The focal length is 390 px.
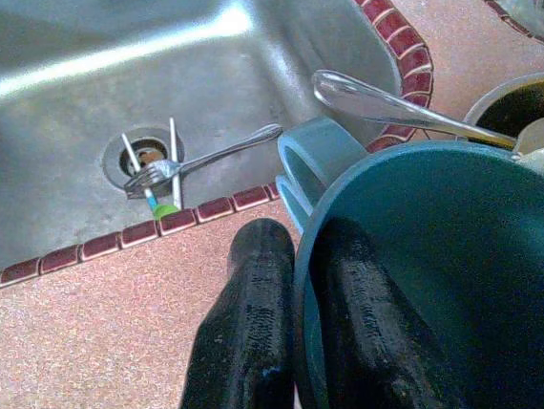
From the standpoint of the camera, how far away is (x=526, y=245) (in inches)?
3.44

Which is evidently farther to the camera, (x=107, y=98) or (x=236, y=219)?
(x=107, y=98)

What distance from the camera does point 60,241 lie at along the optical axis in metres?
0.359

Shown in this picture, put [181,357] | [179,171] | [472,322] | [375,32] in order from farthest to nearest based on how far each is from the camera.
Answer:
[179,171] → [375,32] → [181,357] → [472,322]

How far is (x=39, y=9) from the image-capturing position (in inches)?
15.05

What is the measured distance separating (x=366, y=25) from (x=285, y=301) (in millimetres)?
270

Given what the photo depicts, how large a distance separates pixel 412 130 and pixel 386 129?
1.9 cm

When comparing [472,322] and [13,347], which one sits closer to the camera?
[472,322]

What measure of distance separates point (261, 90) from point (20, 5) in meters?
0.250

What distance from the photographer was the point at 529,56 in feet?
0.807

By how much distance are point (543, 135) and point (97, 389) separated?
244 millimetres

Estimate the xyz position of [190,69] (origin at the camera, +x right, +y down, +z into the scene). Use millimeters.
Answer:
(-96, -159, 453)

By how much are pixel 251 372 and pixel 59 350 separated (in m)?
0.156

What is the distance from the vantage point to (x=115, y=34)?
43.2 cm

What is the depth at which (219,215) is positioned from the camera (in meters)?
0.198

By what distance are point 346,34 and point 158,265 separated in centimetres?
23.6

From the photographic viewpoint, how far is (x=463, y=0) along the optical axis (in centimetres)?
27.2

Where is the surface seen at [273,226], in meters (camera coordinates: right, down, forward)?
(0.000, 0.005, 0.080)

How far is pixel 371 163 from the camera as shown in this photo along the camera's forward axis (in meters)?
0.077

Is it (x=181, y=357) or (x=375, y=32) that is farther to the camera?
(x=375, y=32)

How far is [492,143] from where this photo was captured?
183 millimetres

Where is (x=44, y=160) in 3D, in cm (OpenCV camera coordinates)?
(-24.3, -4.7, 40.8)

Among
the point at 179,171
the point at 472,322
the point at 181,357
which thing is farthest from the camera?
the point at 179,171
